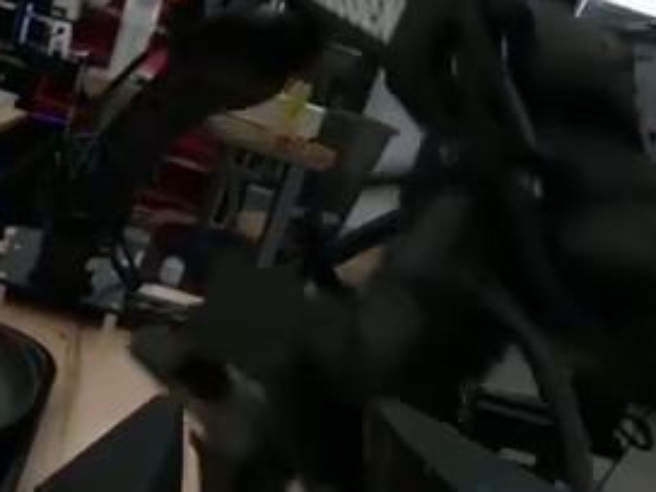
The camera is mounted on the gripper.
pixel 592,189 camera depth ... 0.24 m
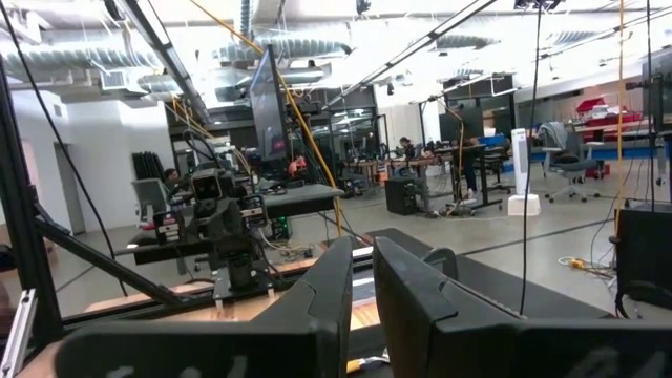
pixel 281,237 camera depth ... 3.64 m
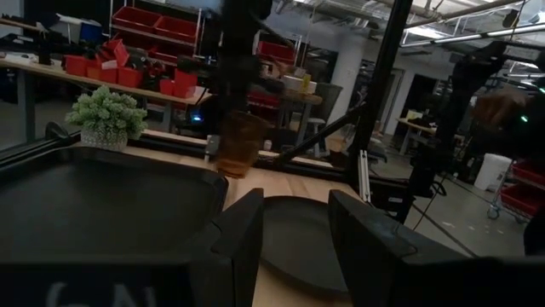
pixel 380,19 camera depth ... 4.90 m
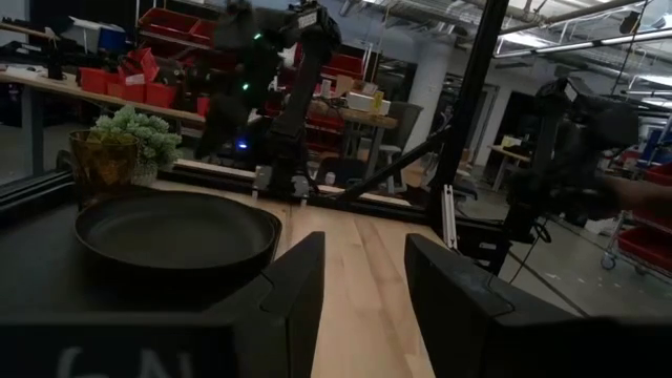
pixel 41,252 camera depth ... 0.39 m
